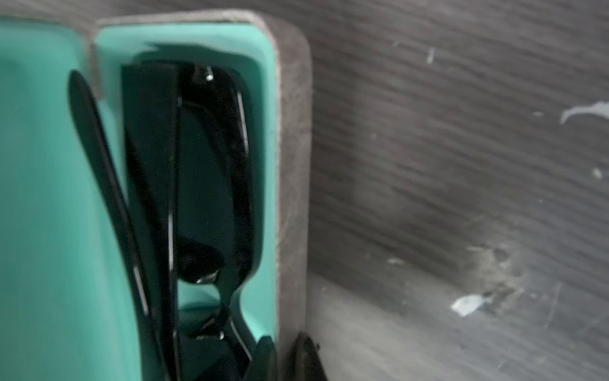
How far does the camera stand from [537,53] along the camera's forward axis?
7.5 cm

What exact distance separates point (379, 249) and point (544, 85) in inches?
2.38

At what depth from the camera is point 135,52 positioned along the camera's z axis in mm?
81

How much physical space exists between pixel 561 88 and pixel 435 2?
0.035 metres

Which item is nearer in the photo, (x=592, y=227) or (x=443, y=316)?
(x=592, y=227)

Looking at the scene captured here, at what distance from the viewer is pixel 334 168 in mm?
102

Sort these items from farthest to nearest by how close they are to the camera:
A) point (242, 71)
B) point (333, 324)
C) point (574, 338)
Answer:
1. point (333, 324)
2. point (574, 338)
3. point (242, 71)

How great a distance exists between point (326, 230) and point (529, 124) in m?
0.063

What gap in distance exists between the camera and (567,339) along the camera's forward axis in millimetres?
98

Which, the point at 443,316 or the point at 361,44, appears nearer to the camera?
the point at 361,44

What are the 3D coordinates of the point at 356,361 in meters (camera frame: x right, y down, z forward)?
(0.019, 0.059, 0.128)

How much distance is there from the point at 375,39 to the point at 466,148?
0.037m

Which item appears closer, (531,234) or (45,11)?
(531,234)

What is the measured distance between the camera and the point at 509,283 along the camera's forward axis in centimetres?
9.8

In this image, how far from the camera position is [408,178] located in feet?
0.313

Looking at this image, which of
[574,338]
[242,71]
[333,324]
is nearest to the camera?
[242,71]

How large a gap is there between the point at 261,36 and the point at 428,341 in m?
0.103

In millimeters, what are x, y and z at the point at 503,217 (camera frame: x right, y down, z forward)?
(54, 7, 91)

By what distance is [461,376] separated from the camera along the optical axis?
4.50 inches

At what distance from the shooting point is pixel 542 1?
7.1 centimetres

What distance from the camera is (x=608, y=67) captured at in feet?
0.237

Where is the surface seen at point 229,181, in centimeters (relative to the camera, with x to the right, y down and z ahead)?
(-1.9, -0.2, 8.2)

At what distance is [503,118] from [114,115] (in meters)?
0.101
